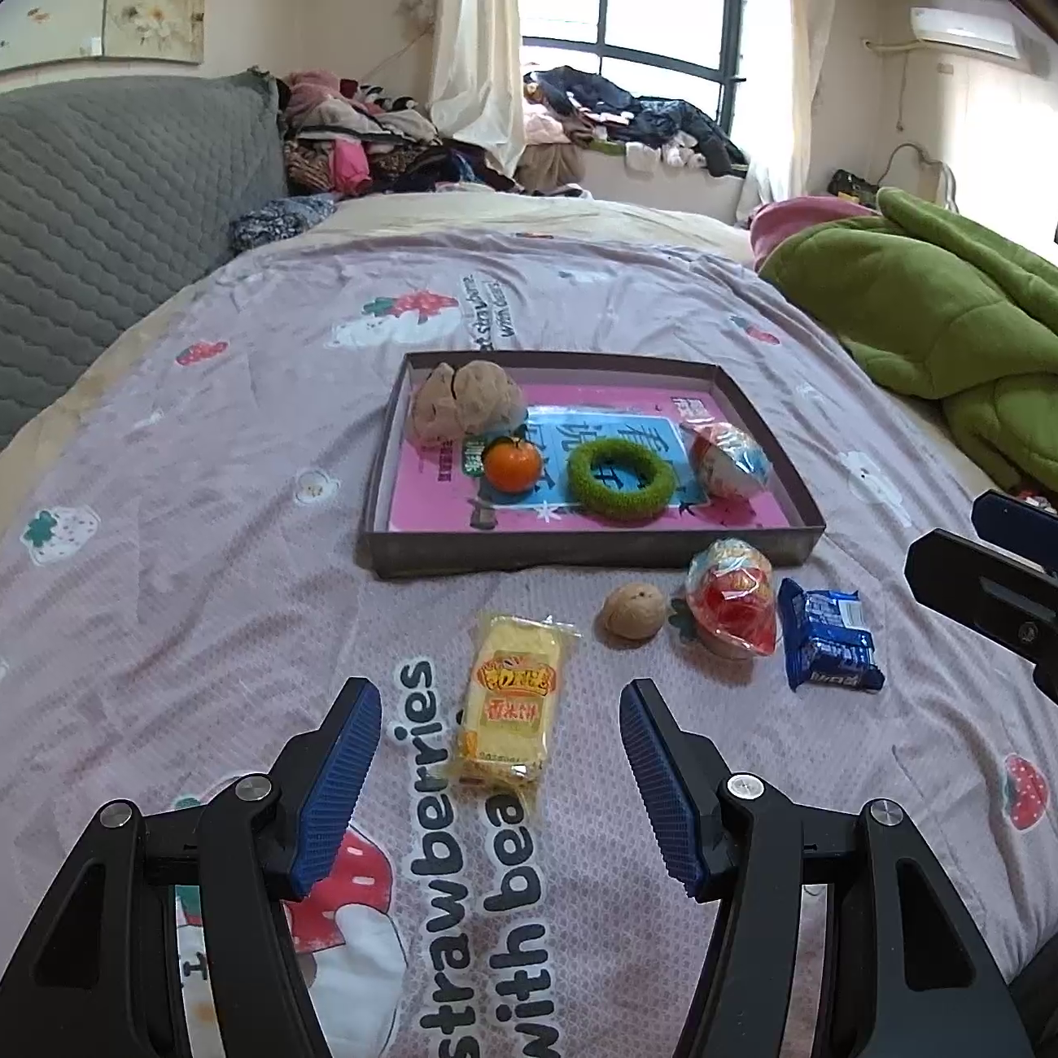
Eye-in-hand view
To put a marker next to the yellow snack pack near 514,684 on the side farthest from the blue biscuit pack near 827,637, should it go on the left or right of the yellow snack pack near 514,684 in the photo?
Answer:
left
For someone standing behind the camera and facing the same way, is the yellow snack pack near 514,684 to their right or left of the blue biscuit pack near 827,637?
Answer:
left
